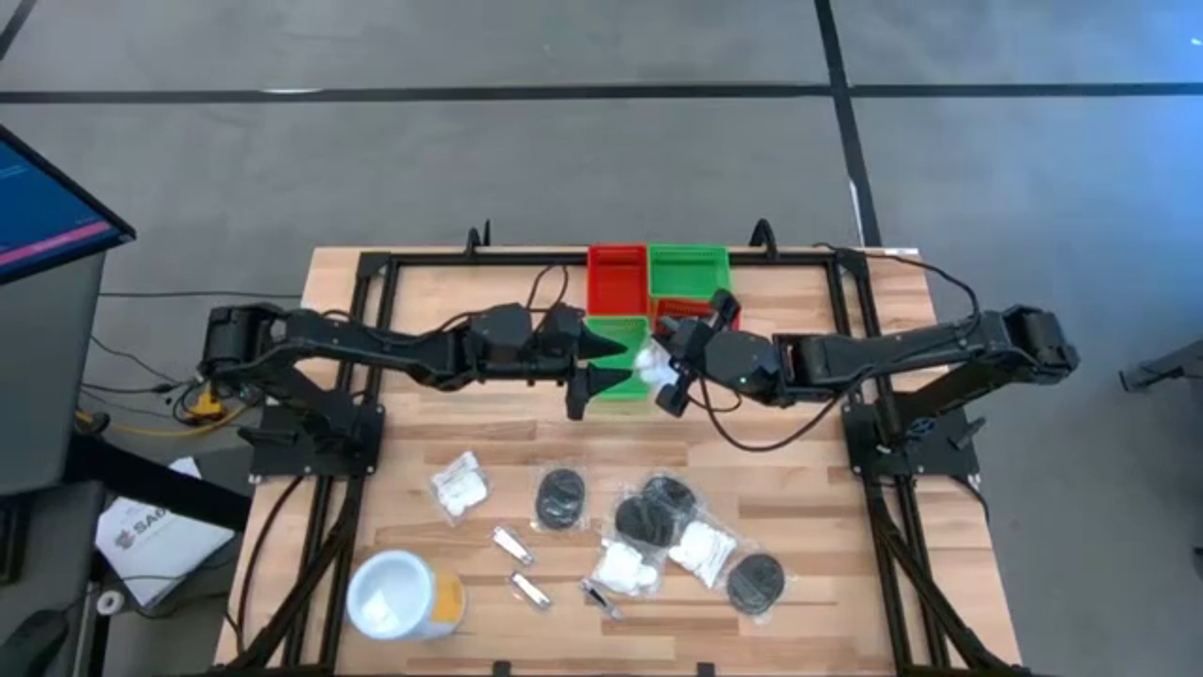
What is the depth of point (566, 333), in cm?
77.9
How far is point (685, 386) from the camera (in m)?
0.81
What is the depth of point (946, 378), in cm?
80.9
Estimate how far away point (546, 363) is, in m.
0.81
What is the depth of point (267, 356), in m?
0.67
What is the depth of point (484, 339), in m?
0.75
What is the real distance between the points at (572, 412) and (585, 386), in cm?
4.0
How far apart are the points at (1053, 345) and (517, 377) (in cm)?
64.0
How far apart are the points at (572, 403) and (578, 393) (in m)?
0.02
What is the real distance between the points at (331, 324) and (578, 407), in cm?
31.4
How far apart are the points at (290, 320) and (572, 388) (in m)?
0.34
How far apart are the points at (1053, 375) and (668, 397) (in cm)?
43.6
